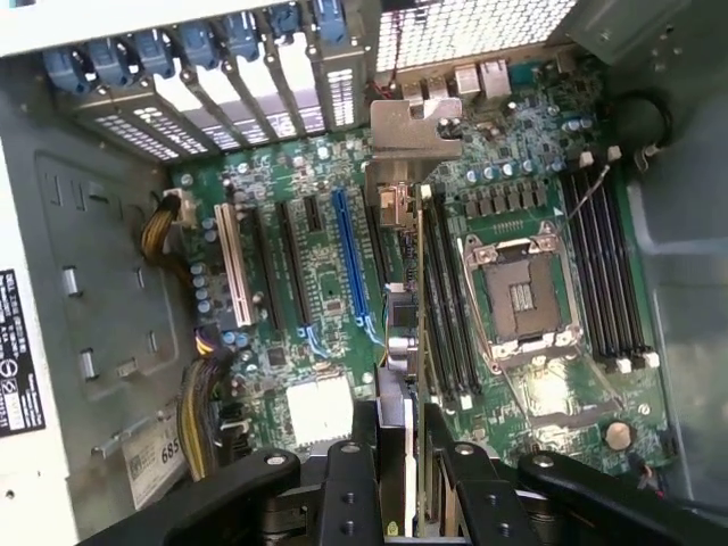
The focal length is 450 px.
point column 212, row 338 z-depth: 32.0 cm.
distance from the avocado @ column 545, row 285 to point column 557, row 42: Avocado not visible.
